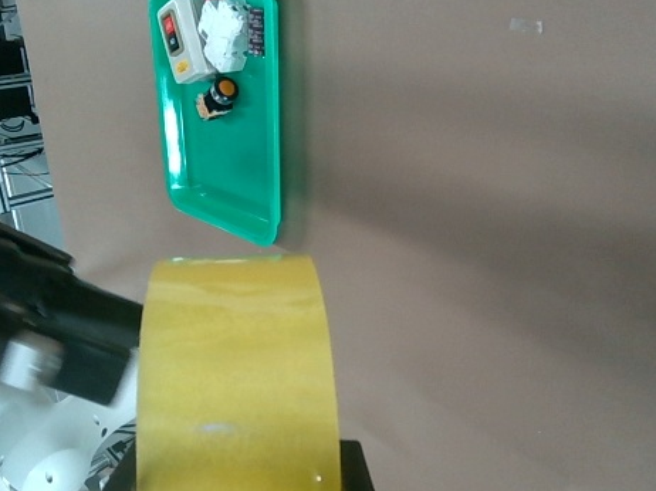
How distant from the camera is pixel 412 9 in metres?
0.536

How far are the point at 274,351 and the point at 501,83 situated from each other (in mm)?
433

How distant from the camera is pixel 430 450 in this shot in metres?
0.692

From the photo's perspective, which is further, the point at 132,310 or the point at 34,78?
the point at 34,78

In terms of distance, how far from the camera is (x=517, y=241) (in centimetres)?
53.2

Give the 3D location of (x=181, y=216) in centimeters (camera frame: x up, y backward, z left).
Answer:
(5.1, -95.5, 25.9)

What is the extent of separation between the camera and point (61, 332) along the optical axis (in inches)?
7.01

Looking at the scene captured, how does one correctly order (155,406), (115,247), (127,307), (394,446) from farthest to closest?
1. (115,247)
2. (394,446)
3. (127,307)
4. (155,406)

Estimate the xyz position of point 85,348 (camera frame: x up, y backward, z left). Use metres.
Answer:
(-0.035, -0.180, 0.083)

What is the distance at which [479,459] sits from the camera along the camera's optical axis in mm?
642

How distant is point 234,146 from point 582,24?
0.468m

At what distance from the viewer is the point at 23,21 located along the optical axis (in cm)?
118.6

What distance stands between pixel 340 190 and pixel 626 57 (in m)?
0.328

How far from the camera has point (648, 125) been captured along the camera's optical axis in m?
0.432

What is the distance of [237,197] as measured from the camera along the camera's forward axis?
81.2 centimetres

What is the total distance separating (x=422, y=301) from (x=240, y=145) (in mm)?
335

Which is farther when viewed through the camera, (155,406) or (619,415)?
(619,415)
